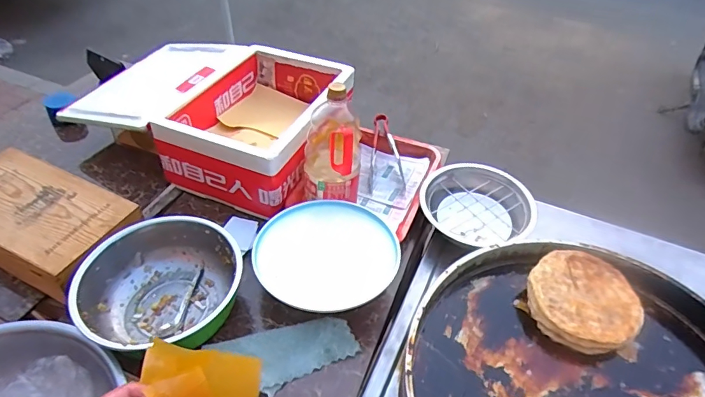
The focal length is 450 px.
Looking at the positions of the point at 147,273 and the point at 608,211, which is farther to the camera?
the point at 608,211

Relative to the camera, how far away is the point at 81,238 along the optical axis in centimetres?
77.1

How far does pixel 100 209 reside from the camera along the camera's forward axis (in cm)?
80.5

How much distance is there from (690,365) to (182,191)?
101.4 centimetres

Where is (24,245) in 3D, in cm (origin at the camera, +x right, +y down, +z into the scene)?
(-56.6, 8.0, 75.2)

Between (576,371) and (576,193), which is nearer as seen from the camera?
(576,371)

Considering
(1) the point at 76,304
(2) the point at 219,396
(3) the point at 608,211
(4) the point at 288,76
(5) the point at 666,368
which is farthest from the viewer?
(3) the point at 608,211

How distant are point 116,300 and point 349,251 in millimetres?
416

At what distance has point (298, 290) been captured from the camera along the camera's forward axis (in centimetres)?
77.3

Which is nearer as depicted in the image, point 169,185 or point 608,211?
point 169,185

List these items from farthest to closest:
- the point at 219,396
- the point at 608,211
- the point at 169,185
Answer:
the point at 608,211 > the point at 169,185 > the point at 219,396

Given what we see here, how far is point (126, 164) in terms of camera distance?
1.04 m

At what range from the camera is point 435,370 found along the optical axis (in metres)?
0.73

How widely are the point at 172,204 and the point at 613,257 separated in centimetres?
89.2

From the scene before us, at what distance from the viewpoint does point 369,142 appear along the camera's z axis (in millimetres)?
1112

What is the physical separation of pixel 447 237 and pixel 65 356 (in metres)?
0.73

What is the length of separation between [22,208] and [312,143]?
0.54 metres

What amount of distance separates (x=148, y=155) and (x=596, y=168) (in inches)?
96.18

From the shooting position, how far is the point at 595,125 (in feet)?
8.53

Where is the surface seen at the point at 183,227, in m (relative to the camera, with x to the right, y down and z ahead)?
(-0.320, 0.056, 0.839)

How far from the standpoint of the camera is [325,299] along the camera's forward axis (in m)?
0.76

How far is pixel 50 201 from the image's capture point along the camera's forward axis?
829mm

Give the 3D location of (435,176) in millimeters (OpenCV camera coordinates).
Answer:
(182, -47, 990)
